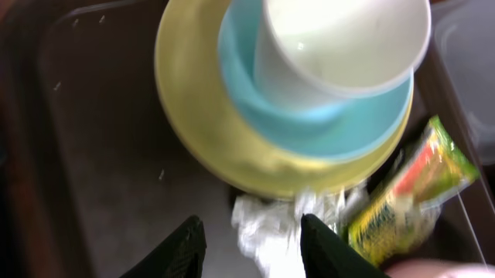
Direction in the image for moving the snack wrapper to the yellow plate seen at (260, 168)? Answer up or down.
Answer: Up
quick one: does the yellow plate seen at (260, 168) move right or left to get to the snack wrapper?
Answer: Right
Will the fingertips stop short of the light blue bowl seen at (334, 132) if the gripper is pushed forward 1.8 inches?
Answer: Yes
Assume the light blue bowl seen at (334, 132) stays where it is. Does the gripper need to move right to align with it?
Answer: Yes
